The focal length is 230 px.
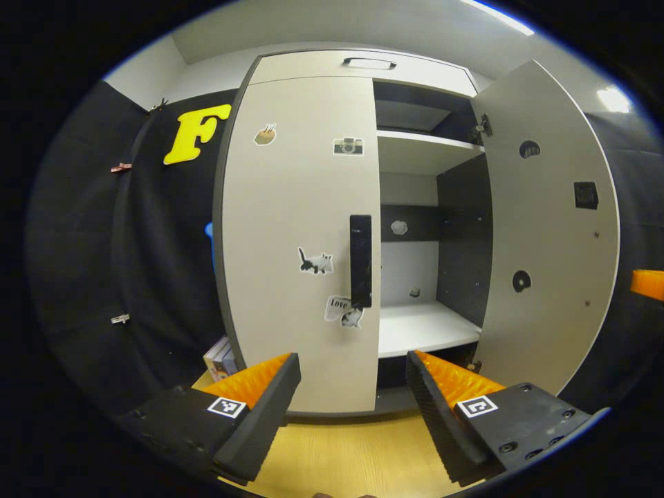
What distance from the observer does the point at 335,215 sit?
1.079 ft

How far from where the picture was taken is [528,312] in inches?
9.35

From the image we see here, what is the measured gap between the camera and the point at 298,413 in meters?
0.369

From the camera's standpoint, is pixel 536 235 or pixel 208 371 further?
pixel 208 371

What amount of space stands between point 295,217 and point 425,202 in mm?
443

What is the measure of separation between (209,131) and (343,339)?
95.4 centimetres

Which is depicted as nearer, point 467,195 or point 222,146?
point 222,146

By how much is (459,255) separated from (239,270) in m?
0.504

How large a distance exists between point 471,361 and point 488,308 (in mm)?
171

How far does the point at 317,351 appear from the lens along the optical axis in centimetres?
34.7

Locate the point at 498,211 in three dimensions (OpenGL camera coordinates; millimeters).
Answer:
(309, 81, -324)

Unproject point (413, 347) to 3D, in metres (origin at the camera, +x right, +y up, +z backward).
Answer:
(0.155, -0.219, -0.371)

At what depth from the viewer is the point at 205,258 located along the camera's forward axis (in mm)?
730

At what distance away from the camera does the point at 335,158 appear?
0.323 metres

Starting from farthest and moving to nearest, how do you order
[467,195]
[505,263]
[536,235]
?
[467,195]
[505,263]
[536,235]

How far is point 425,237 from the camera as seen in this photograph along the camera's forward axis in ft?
2.008

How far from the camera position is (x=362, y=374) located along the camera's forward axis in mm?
350
